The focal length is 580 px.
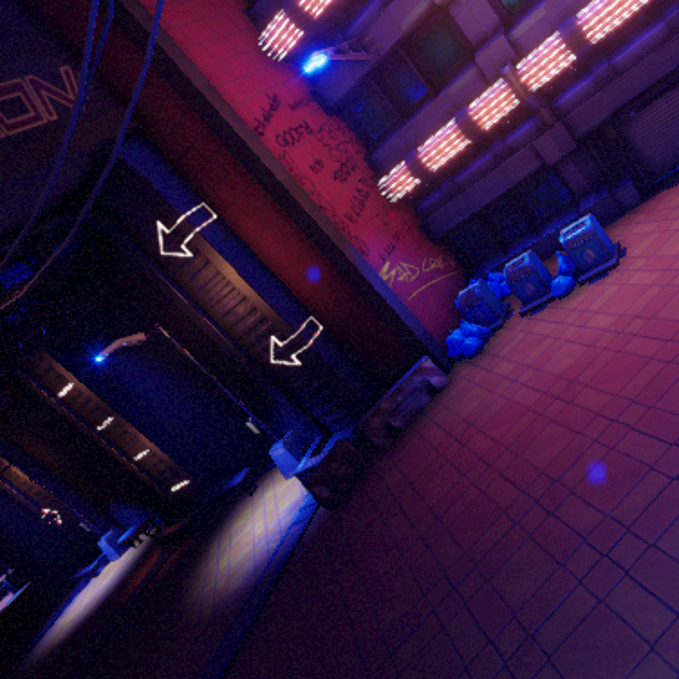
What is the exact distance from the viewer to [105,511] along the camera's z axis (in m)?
27.8

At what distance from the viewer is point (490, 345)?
1435 cm

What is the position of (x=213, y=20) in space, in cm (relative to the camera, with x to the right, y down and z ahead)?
(-288, -771, 1506)

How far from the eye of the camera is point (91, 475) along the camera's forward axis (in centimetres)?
2627

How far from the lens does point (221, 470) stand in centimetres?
2211

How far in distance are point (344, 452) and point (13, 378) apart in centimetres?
1549

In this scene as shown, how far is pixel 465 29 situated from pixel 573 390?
383 inches

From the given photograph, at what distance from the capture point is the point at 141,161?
1460 centimetres

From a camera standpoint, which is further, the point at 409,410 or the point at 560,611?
the point at 409,410

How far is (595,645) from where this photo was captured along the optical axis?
19.1ft

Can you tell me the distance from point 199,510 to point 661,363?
17.0 metres

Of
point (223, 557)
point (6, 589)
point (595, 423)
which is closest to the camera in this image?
point (595, 423)

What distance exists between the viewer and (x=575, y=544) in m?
7.12

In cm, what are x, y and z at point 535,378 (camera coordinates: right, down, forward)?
(405, 81, 1131)

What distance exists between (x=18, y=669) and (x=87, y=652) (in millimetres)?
7273

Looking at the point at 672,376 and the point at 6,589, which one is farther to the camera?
the point at 6,589

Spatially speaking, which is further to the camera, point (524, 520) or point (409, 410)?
point (409, 410)

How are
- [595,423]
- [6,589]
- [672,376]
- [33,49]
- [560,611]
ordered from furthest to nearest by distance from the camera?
[6,589], [33,49], [595,423], [672,376], [560,611]

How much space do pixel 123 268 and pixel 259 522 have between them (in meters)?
8.20

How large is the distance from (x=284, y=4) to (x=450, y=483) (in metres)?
12.2

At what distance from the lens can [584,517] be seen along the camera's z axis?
7363 mm

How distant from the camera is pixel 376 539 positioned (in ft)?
36.6

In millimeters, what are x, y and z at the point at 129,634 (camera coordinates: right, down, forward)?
(-5845, 8517, 17540)
